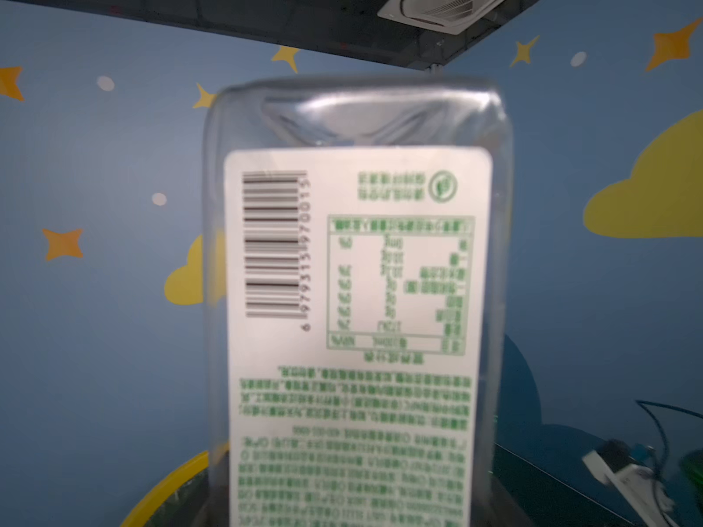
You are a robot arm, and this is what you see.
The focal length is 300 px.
Find the depth of the spot at <196, 427>. Give it in metres.
Answer: 0.544 metres.
Along the viewing direction, how far away is the spot at <17, 218>, in metres?
Answer: 0.407 metres.
At what distance from the camera does the spot at <607, 388> appear, in metres?
Answer: 0.581 metres.
Please report the distance between the lens and the spot at <236, 336>. Give it in metres.
Answer: 0.059 metres.
In the actual world, the spot at <607, 388> is how far from the spot at <116, 137>, in metres?
Answer: 0.970 metres.
Need to know how much deeper the spot at <555, 74> is than the spot at <27, 312>. Give it in metres.
Answer: 0.219 metres.
What's the 3D distance the spot at <236, 336> to the spot at <196, 427>, in metres?
Answer: 0.631 metres.
